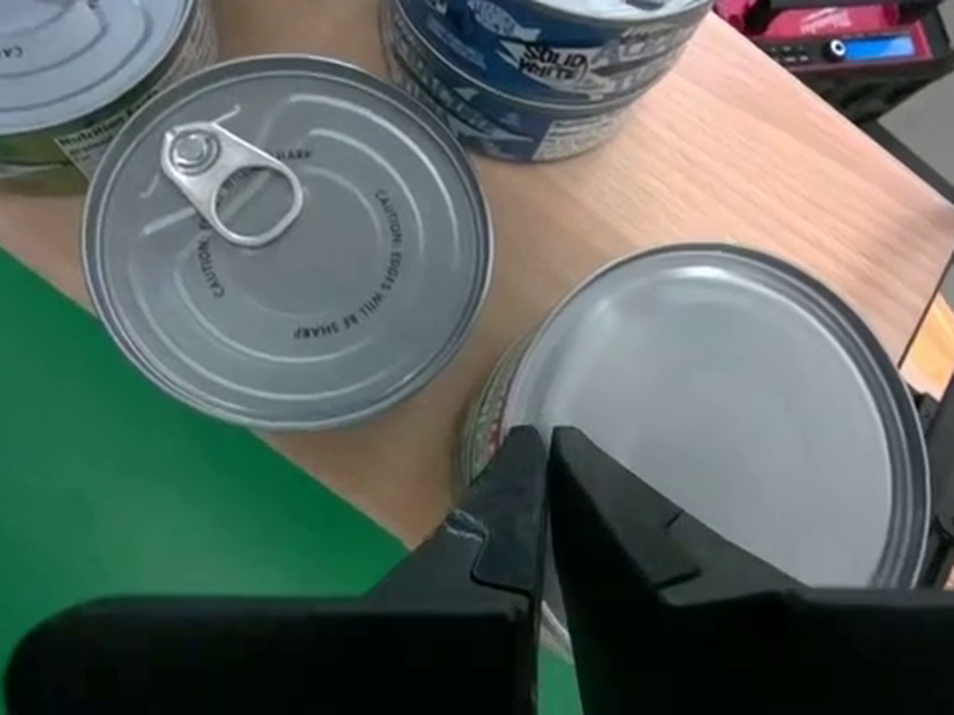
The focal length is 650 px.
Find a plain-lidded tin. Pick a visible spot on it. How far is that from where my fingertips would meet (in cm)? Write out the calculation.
Where the fingertips would meet: pixel (558, 463), depth ≈ 10.9 cm
Plain-lidded tin: pixel (293, 324), depth ≈ 13.5 cm
Forward = object depth − fingertip depth = 13.5 − 10.9 = 2.6 cm
Right of the fingertips ≈ -5.3 cm
Down from the fingertips ≈ -2.4 cm
Distance = √(forward² + right² + down²) = √(2.6² + (-5.3)² + (-2.4)²) = 6.4 cm
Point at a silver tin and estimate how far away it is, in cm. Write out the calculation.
Pixel: (704, 358)
Edge pixels: (527, 339), (924, 461)
Size in pixels = √((924 − 527)² + (461 − 339)²) = 415 px
True size ≈ 8.0 cm
Depth = focal length × true size / size in pixels = 650 × 8.0 / 415 = 12.5 cm
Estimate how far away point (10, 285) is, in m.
0.287
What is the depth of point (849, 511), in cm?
12.3
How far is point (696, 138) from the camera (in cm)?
20.4
